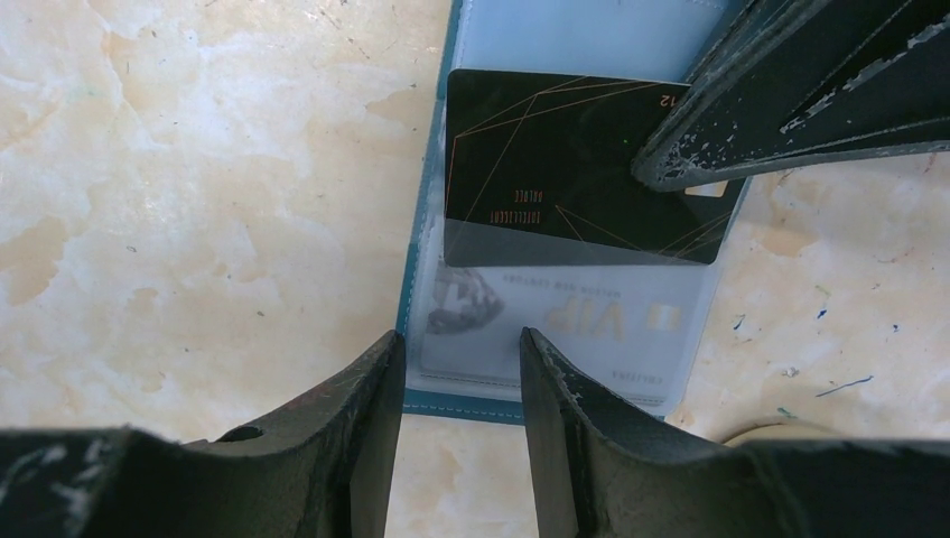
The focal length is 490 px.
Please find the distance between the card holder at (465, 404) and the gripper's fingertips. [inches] 1.0 inches
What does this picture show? A black gripper finger reaches over a black card lying partly in a clear, blue-edged card holder on a pale, stained surface.
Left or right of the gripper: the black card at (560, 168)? right
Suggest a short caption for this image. Gripper over a black card and clear holder
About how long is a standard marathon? A standard marathon is about 42.2 kilometres, or 26.2 miles, long.
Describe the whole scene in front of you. A clear card holder with blue stitched edges lies on a cream-coloured surface marked with brownish patches and small specks of paint or ink. A black card with thin copper-coloured lines is partly inside it, and a paler card with VIP lettering shows through the clear plastic. Dark gripper parts come in from the bottom and the upper right, and the edge of a rounded tan object is just visible at the lower right.
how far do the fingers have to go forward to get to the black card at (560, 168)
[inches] 1.1 inches
